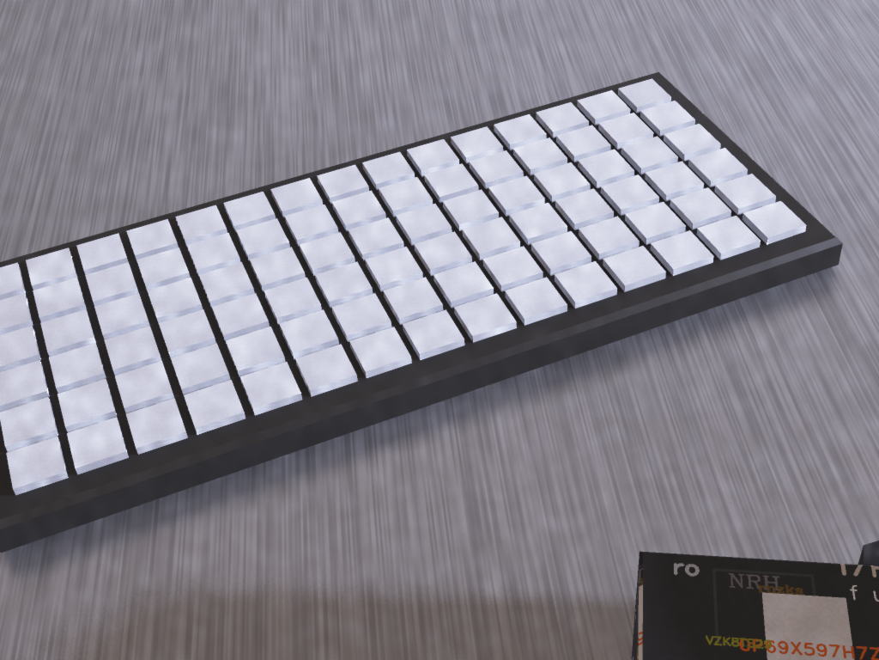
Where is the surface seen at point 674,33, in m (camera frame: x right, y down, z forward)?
(0.110, -0.139, 0.565)

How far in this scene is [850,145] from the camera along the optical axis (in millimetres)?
492

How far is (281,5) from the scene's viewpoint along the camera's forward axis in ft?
2.007

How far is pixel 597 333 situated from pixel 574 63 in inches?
7.47

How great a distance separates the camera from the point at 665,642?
0.258m

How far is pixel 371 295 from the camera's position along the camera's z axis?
0.419m

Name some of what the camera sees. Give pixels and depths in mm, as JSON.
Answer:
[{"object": "keyboard", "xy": [371, 295], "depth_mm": 419}]

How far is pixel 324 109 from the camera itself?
0.539 meters

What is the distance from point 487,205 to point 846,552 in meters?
0.181

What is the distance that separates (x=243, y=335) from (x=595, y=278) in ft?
0.402

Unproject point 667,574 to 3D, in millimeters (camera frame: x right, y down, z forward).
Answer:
(51, 55, 271)

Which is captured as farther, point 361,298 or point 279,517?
point 361,298

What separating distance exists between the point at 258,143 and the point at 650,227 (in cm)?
18.3

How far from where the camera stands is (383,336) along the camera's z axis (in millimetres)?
403

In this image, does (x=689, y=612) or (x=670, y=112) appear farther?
(x=670, y=112)

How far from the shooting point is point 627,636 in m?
0.333

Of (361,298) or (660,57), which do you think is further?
(660,57)

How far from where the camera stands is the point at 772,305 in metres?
0.426
